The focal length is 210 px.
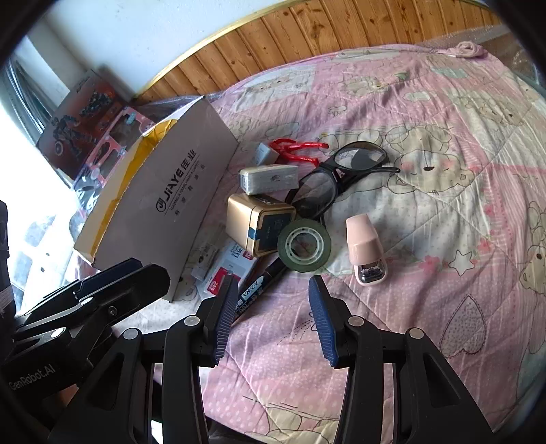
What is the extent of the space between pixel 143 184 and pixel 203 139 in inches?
5.08

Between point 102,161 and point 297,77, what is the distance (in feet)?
2.654

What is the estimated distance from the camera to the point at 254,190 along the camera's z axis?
0.664 feet

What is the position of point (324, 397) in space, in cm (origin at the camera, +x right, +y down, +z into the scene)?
(4.3, 13.6, 12.3)

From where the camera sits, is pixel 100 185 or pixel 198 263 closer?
pixel 198 263

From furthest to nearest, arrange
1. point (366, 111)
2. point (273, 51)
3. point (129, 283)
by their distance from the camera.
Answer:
point (273, 51) → point (366, 111) → point (129, 283)

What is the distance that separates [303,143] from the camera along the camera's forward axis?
26.9cm

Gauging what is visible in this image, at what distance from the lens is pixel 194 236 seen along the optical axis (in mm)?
293

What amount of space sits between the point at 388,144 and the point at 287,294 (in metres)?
0.219

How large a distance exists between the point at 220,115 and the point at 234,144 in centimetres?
24.1

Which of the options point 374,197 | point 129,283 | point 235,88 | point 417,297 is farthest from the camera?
point 235,88

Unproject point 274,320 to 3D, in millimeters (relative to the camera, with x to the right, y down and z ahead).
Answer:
(4, 83, 173)

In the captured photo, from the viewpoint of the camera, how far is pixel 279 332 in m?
0.168

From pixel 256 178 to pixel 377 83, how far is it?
1.151ft

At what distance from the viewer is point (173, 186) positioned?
0.855 feet

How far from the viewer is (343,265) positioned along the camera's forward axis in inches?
7.05

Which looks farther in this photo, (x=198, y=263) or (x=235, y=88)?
(x=235, y=88)

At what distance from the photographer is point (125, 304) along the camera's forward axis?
8.3 cm

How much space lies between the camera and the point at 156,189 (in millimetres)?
236

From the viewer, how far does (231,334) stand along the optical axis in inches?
7.24

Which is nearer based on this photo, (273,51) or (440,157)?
(440,157)

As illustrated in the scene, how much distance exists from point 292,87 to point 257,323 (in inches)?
20.14

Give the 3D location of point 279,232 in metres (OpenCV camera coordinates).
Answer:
(0.009, 0.006, 0.198)
